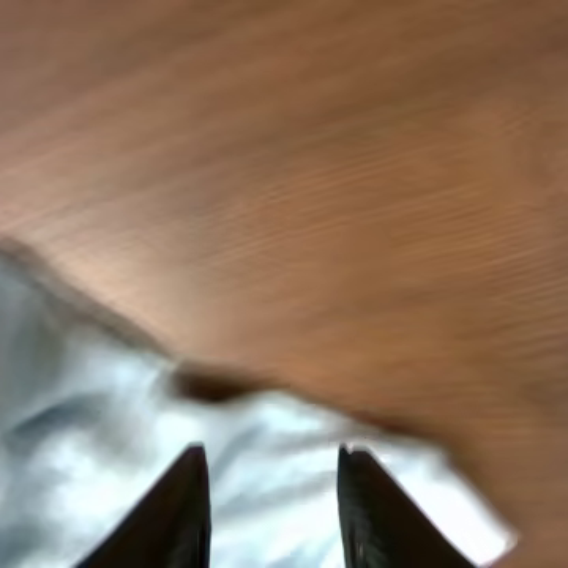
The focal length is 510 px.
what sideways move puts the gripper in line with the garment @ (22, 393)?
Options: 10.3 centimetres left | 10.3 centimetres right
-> 10.3 centimetres left
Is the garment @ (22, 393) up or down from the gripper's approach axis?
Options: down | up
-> down
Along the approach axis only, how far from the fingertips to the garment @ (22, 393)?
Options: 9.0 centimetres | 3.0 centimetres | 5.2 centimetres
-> 9.0 centimetres
